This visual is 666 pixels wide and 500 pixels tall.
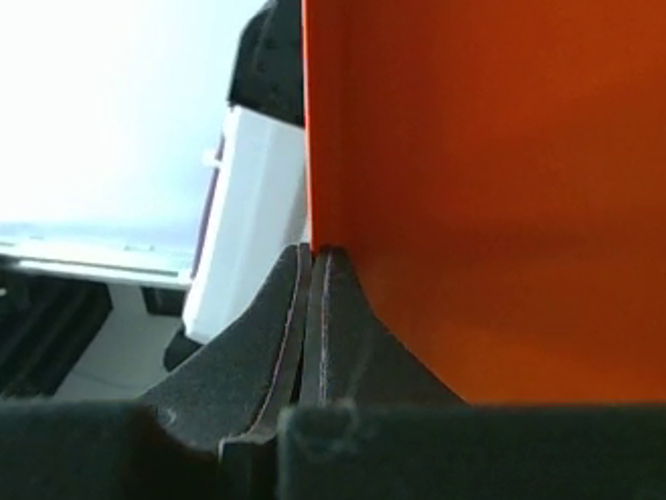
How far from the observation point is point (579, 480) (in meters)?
0.03

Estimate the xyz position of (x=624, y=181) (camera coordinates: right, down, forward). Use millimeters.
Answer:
(52, -12, 141)

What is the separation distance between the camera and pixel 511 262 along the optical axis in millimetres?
149

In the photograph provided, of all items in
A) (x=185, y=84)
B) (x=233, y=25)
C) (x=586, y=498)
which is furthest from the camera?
(x=185, y=84)

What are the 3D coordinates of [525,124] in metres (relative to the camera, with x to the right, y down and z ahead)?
(0.034, -0.022, 0.137)

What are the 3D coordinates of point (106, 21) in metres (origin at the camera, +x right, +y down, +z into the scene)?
(-0.223, -0.224, 0.763)

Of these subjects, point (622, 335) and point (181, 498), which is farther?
point (622, 335)

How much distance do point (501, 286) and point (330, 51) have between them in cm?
5.5

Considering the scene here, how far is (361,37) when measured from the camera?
13.2 cm

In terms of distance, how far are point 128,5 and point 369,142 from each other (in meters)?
0.67

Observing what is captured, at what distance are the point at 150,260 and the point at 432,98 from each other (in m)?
0.84

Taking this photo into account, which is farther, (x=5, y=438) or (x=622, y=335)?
(x=622, y=335)

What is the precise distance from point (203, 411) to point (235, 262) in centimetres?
41.1

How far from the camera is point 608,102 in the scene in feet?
0.44

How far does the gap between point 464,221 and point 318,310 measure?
0.05m

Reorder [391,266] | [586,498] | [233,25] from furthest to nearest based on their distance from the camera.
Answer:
[233,25]
[391,266]
[586,498]

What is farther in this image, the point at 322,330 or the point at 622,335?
the point at 622,335

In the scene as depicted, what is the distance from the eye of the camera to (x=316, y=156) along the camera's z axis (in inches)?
5.42

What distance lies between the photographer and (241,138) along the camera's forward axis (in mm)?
424

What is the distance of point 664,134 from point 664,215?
0.051 feet

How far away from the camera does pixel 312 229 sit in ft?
0.47

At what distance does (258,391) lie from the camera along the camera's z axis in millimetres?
82

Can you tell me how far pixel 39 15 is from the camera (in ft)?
2.55
